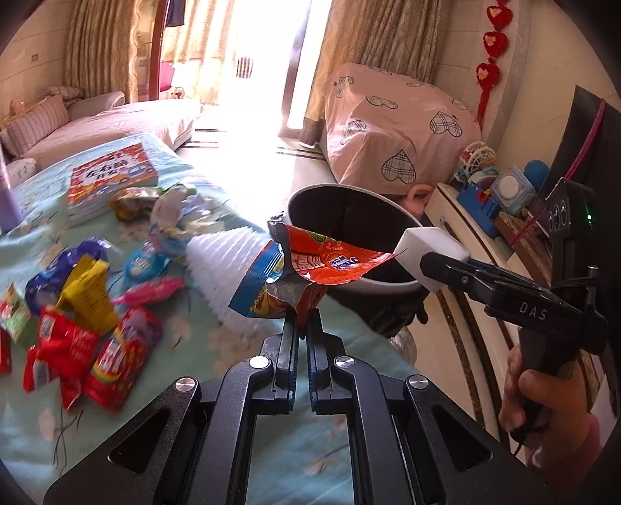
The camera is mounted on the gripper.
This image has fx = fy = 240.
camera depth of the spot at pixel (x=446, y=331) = 81 cm
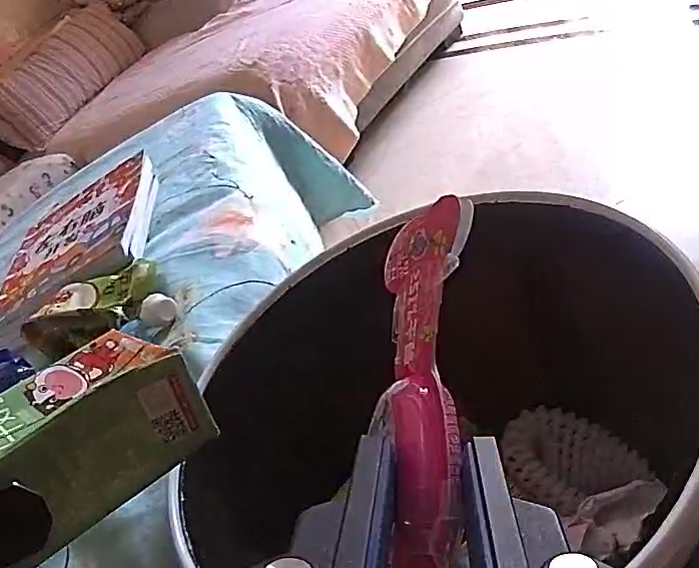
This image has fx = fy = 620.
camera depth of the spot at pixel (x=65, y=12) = 251 cm
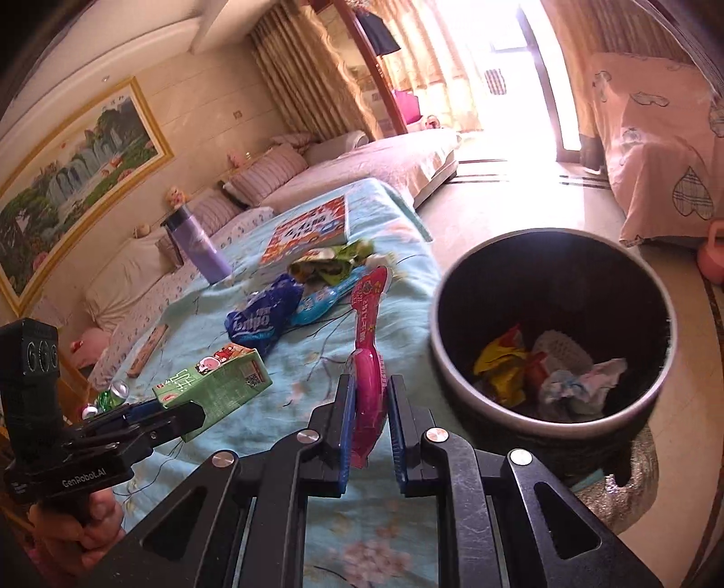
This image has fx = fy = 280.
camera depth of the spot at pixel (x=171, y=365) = 40 cm
